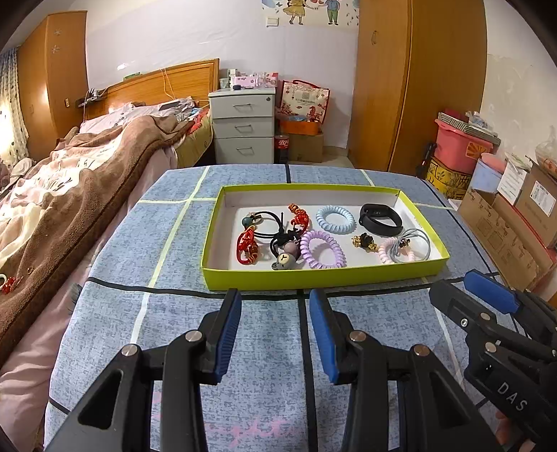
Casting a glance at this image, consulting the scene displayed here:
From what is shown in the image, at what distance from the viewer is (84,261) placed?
0.356 metres

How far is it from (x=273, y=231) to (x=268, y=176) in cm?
14.5

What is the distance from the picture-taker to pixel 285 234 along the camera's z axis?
0.249m

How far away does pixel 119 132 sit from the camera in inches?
37.35

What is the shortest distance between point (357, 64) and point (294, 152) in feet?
2.930

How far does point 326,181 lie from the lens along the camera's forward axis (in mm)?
371

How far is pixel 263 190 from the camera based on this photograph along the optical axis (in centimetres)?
30.5

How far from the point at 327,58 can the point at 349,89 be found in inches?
12.20

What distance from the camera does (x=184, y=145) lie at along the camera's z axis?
3.141 ft

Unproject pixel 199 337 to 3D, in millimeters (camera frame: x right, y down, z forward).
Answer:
(-30, 42, 72)

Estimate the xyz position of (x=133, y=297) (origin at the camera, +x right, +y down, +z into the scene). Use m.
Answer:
(-0.151, 0.073, 0.186)

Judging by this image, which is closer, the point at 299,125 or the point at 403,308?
the point at 403,308

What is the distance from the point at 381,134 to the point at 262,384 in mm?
1255

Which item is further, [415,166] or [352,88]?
[352,88]

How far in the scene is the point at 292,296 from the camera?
203 millimetres

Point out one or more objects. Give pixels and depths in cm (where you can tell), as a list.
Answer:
- grey drawer cabinet (243, 125): 123.3 cm
- wooden wardrobe (417, 80): 70.7 cm
- black wristband (381, 214): 29.8 cm
- brown blanket (62, 205)
- gold charm (364, 241): 24.6 cm
- lime-green tray (313, 275): 19.2 cm

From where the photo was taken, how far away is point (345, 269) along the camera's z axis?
191mm

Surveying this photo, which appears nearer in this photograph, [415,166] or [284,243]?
[284,243]
